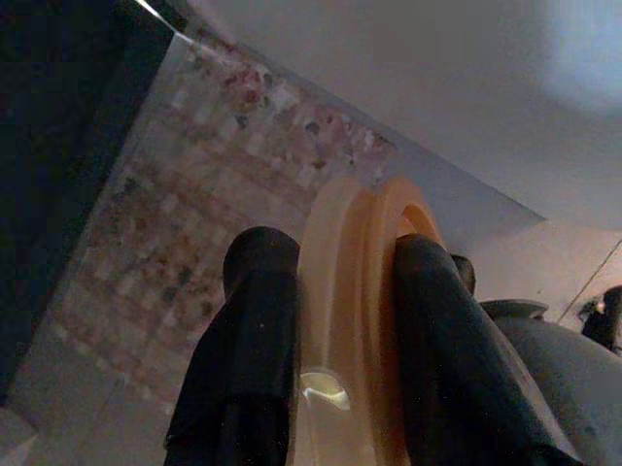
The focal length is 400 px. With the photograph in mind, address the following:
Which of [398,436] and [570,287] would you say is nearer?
[398,436]

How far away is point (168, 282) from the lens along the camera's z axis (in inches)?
28.40

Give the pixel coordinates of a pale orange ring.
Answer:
[354,319]

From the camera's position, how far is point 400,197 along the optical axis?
0.105 meters

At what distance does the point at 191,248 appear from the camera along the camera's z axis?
2.324 ft

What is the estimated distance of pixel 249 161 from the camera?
0.676 metres

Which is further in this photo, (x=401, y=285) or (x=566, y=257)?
(x=566, y=257)

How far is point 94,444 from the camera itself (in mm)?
785

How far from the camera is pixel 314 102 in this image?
2.123 feet

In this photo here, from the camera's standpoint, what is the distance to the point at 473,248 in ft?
2.072

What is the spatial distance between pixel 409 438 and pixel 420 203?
6.9 cm

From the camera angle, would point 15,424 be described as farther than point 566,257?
Yes

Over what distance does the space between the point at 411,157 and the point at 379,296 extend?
23.27 inches

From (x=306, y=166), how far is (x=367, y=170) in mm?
102

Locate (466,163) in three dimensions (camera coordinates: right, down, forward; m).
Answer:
(0.226, -0.100, 0.579)

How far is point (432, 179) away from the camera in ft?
2.067

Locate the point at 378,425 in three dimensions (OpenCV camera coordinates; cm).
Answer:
(1.1, 3.3, 6.7)
